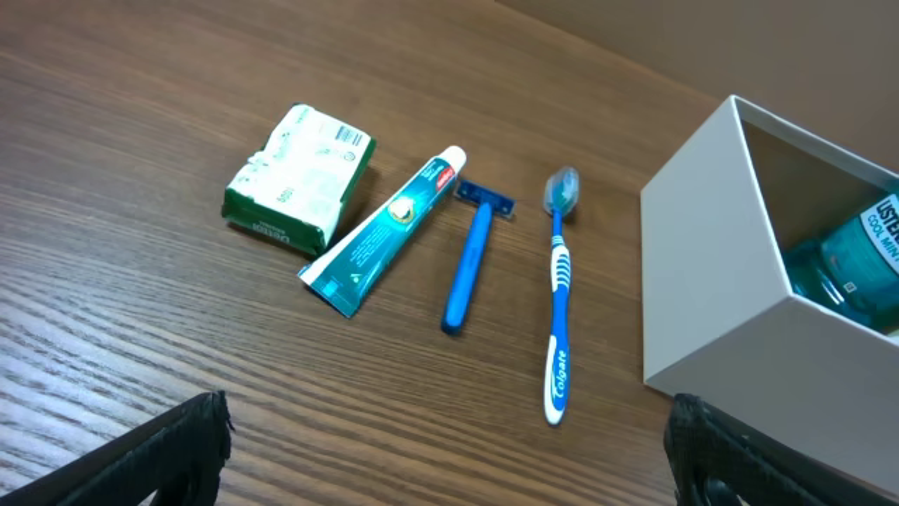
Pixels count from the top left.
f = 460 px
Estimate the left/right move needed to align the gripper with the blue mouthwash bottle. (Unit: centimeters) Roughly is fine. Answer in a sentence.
I'd say 28 centimeters to the right.

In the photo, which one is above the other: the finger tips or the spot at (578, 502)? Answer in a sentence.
The finger tips appear above the spot at (578, 502) in the photo.

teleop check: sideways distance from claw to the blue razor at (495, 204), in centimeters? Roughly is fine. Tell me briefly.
3 centimeters to the right, more or less.

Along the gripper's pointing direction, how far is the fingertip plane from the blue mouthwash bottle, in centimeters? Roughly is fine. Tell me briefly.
Approximately 22 centimeters.

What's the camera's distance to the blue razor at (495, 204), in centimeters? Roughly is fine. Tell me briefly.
About 31 centimeters from the camera.

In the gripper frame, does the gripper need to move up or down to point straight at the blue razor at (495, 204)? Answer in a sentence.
It's down in the gripper's frame.

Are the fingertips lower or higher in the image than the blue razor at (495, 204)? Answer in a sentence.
The fingertips are lower in the image.

